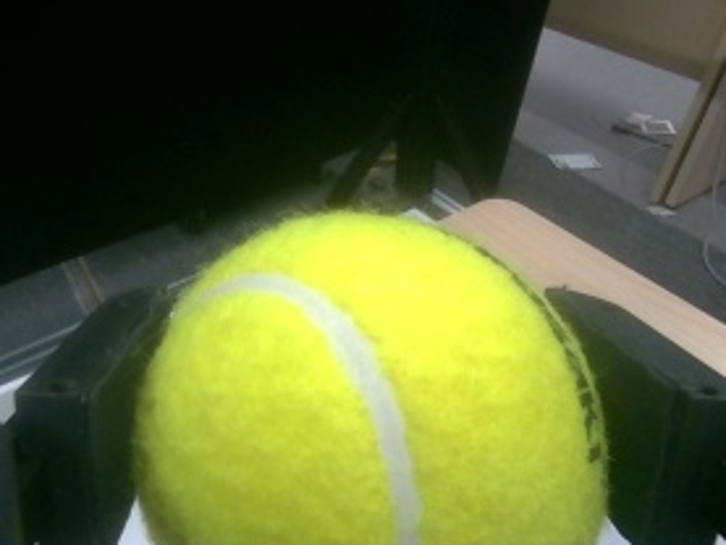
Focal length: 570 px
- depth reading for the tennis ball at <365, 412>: 0.062 m.
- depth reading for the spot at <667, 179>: 1.624 m.
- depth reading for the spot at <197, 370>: 0.068 m.
